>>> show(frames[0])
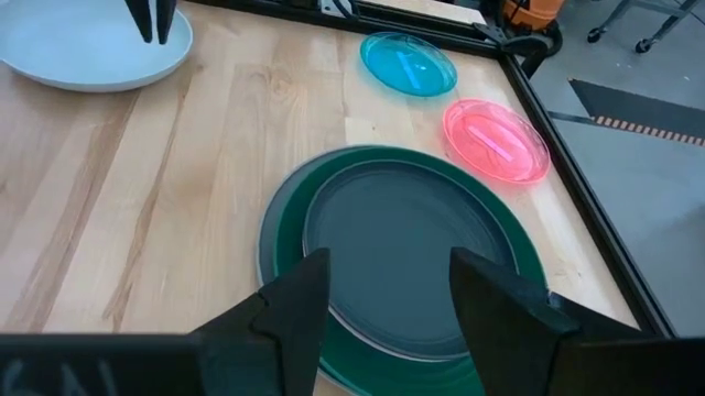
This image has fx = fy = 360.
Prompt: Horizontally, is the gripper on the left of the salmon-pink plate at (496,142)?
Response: yes

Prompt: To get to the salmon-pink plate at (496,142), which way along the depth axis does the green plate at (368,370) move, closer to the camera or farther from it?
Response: farther

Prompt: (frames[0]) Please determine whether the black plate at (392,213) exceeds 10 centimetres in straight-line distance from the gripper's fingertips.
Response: yes

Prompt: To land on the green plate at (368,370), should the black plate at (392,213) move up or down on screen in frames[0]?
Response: down

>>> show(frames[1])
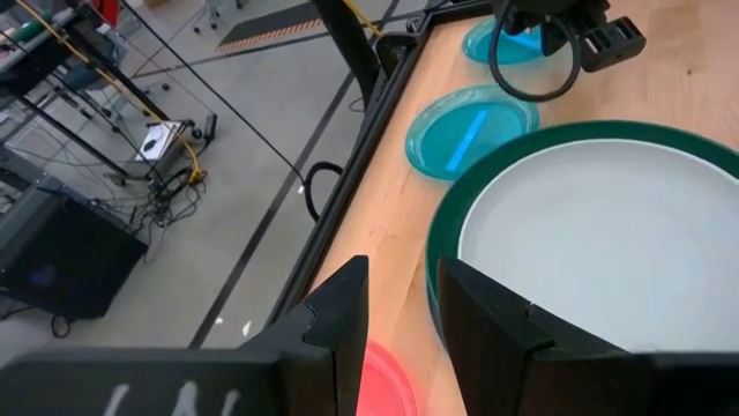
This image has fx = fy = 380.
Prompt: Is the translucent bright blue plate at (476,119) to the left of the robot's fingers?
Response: no

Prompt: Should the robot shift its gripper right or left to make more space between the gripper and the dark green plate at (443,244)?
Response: left

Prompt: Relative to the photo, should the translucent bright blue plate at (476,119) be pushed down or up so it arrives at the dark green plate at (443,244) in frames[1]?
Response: down

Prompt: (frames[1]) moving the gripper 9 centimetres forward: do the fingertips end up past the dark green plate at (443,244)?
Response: no

